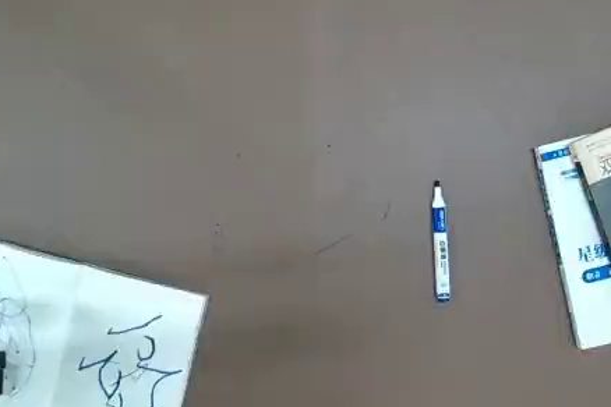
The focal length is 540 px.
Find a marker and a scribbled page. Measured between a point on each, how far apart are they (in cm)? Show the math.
Marker: pixel (438, 206), depth ≈ 60.6 cm
Scribbled page: pixel (134, 328), depth ≈ 61.0 cm
Offset across the image ≈ 37.0 cm
Depth offset = 61.0 - 60.6 = 0.4 cm
Straight-line distance = √(offset across the image² + depth offset²) = √(37.0² + 0.4²) = 37.0 cm
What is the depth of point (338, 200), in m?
0.612
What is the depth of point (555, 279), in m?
0.619
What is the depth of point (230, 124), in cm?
60.3
